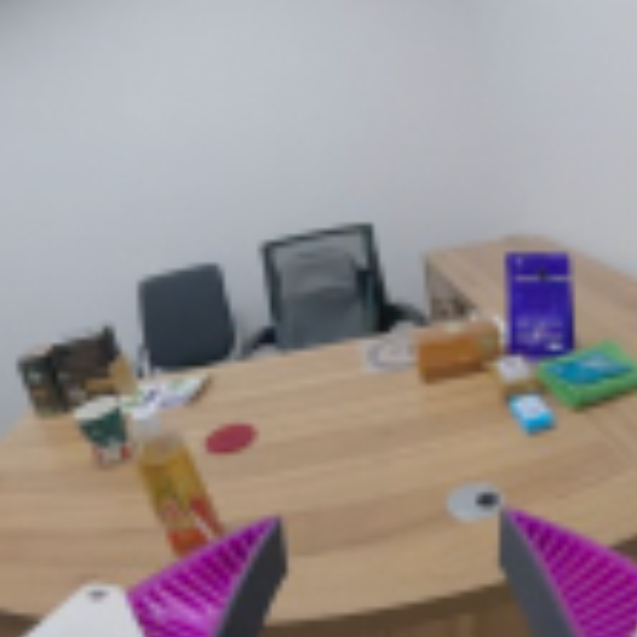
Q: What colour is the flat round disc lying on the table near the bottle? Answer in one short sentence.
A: The disc is red.
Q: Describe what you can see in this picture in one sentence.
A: An open gripper with magenta fingers faces a wooden desk with a bottle, a cup, a purple bag-like package, and other small items on it, with two dark office chairs and a plain pale wall behind.
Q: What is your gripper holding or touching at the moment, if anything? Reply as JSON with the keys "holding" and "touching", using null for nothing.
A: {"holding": null, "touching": null}
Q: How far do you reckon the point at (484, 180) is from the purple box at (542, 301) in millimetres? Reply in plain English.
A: ~1452 mm
